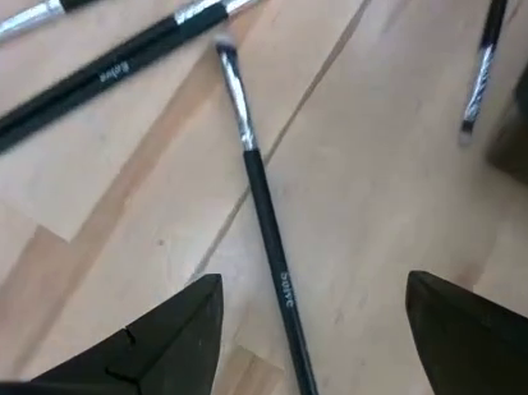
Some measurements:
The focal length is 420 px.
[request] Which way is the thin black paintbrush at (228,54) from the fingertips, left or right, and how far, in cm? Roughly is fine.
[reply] left 3 centimeters
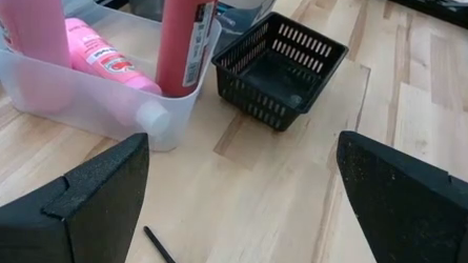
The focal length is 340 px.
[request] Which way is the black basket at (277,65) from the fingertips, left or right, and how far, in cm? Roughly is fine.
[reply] right 7 centimeters
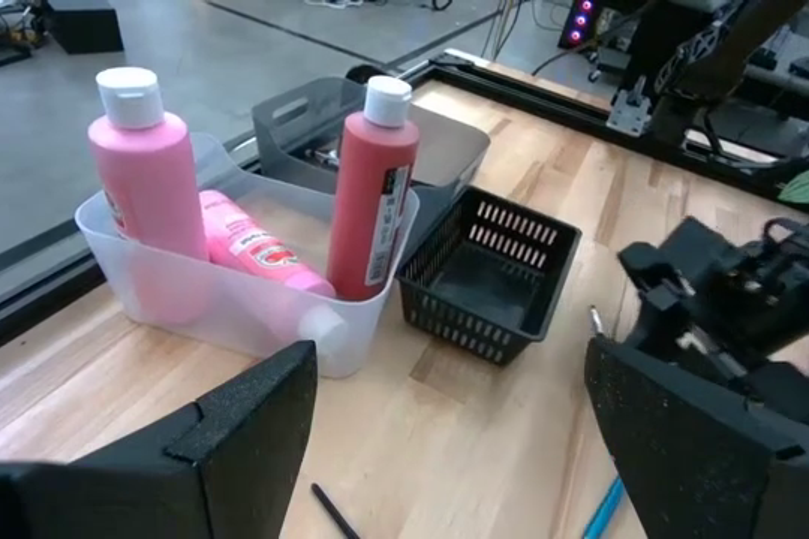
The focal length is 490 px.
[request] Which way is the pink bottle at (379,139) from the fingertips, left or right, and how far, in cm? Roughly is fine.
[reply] left 3 centimeters
